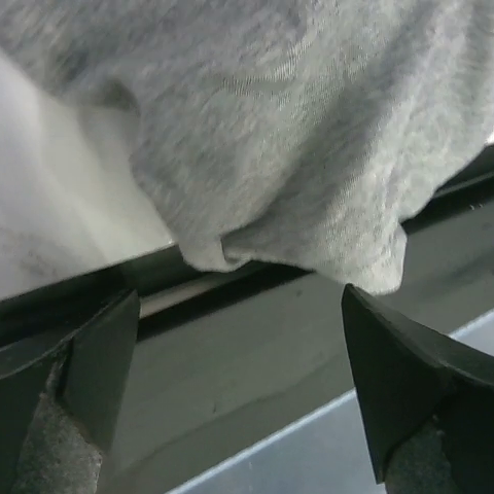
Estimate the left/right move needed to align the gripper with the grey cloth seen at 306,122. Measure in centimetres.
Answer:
Probably 2.2 centimetres right.
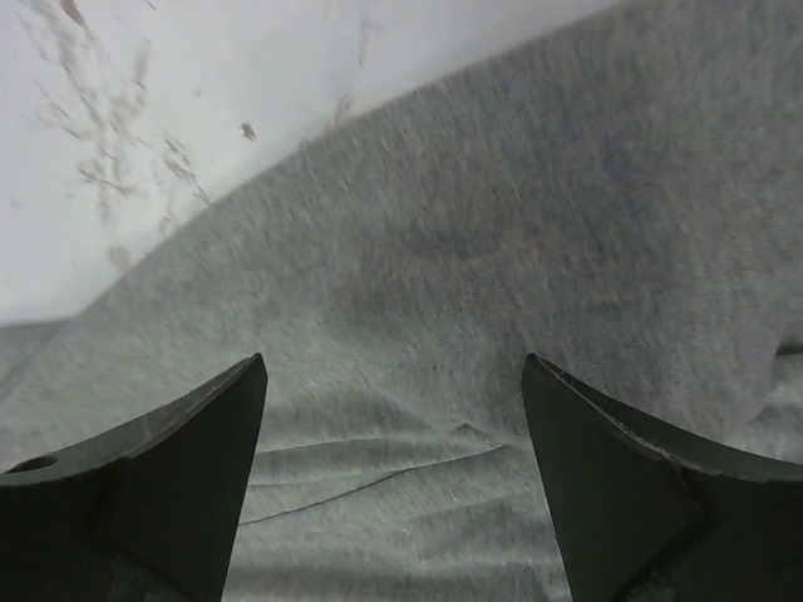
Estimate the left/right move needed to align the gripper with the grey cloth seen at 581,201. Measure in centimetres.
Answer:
Probably 6.3 centimetres right.
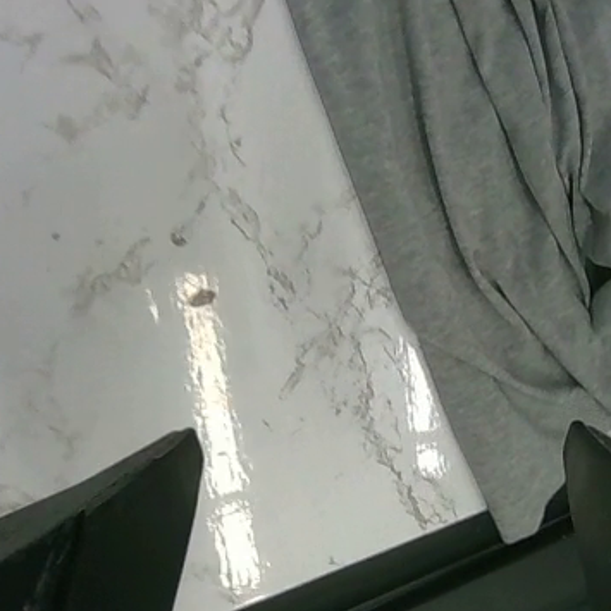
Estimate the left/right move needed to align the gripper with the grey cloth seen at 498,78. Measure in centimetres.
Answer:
Probably 5.9 centimetres right.
